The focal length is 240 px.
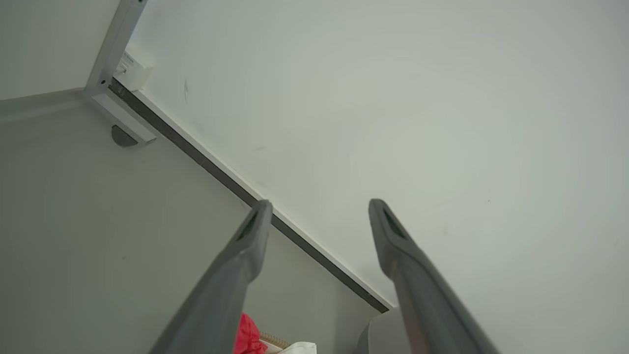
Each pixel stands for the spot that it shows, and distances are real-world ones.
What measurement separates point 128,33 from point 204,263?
560mm

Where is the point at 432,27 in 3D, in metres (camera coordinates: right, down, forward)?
(0.281, -0.384, 0.555)

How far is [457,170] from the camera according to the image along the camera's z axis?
2.323 feet

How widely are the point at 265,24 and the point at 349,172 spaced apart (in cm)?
46.3

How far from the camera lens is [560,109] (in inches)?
23.48

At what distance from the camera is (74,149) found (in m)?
0.534

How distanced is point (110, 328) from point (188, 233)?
0.845ft

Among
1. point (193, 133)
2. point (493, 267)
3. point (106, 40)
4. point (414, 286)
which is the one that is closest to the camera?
point (414, 286)

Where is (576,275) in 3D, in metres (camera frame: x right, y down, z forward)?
(0.959, 0.320, 0.818)

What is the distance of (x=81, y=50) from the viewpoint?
466mm

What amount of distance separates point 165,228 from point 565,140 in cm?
109.1

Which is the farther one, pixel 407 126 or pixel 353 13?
pixel 407 126

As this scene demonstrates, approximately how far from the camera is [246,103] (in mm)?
692

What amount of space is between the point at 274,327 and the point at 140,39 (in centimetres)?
87.6

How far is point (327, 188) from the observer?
78.8cm

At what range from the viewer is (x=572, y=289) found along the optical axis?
0.851 meters

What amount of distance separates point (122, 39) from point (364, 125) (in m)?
0.617

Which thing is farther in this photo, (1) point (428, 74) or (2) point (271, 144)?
(2) point (271, 144)

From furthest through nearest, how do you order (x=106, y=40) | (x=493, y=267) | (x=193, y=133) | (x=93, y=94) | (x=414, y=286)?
(x=493, y=267)
(x=193, y=133)
(x=93, y=94)
(x=106, y=40)
(x=414, y=286)

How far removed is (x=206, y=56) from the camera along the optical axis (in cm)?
64.5

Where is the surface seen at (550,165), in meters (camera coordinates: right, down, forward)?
(0.684, -0.064, 0.665)

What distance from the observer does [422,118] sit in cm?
65.4
